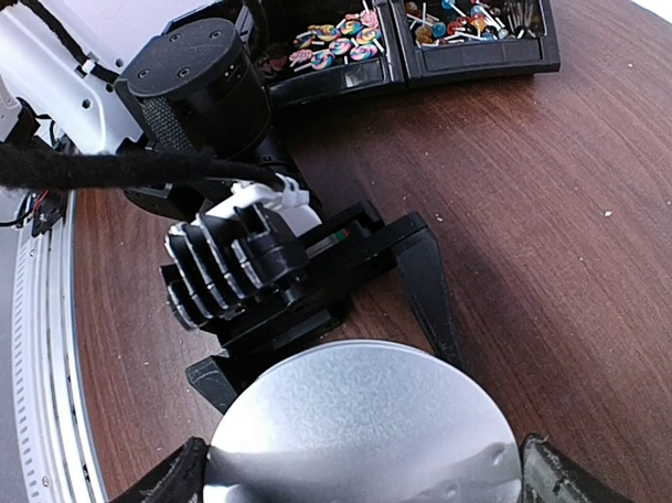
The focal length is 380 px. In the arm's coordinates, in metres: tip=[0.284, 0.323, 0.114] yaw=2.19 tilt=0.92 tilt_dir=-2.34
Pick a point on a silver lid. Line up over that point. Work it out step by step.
Silver lid: at (366, 435)
Spot straight below the gripper: (364, 462)
Error right in the picture: about 0.004 m
Error up in the picture: about 0.008 m
Picture right, in the arm's axes = (cos(yaw), sin(yaw)) = (cos(2.19), sin(2.19)) = (-0.580, 0.814)
Picture up, in the arm's axes = (-sin(yaw), cos(yaw)) = (-0.814, -0.580)
Move = error right * picture right + error up * picture up = 0.004 * (-0.580, 0.814) + 0.008 * (-0.814, -0.580) = (-0.009, -0.001) m
Goal = tip + move = (0.284, 0.323) + (-0.009, -0.001) = (0.275, 0.322) m
Length of the move = sqrt((-0.009)^2 + (-0.001)^2) = 0.009 m
Already lined up (within 0.02 m)? 0.009 < 0.02, so yes
